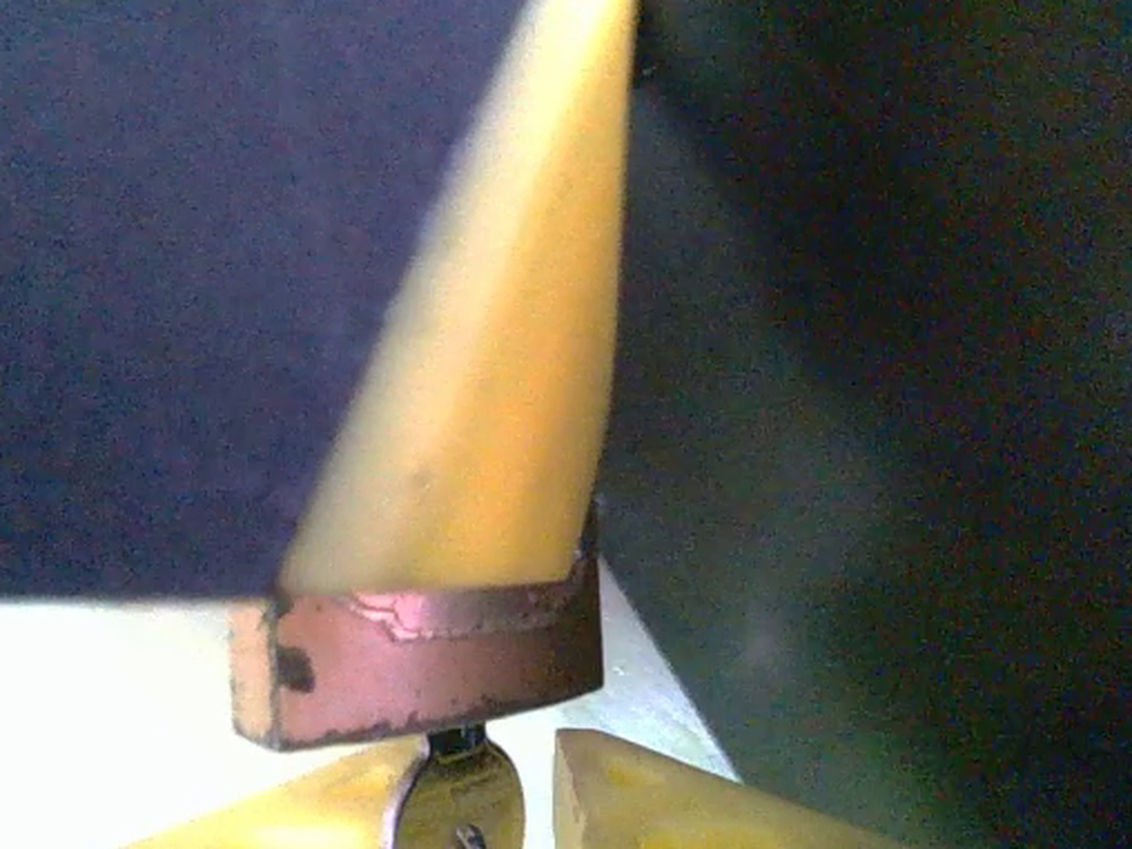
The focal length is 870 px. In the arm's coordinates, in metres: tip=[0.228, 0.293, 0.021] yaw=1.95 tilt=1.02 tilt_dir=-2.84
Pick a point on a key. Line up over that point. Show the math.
Key: pixel (449, 823)
Spot straight below the gripper: (497, 775)
Gap right in the picture: about -0.007 m
Gap up in the picture: about -0.009 m
Picture right, in the arm's axes = (cos(yaw), sin(yaw)) = (cos(1.95), sin(1.95)) = (-0.370, 0.929)
Picture up, in the arm's axes = (-sin(yaw), cos(yaw)) = (-0.929, -0.370)
Move = gap right * picture right + gap up * picture up = -0.007 * (-0.370, 0.929) + (-0.009) * (-0.929, -0.370) = (0.011, -0.003) m
New position = tip + move = (0.228, 0.293) + (0.011, -0.003) = (0.239, 0.290) m
Length of the move = sqrt(0.011^2 + (-0.003)^2) = 0.011 m
Lined up before the move (within 0.02 m)? 0.011 < 0.02, so yes
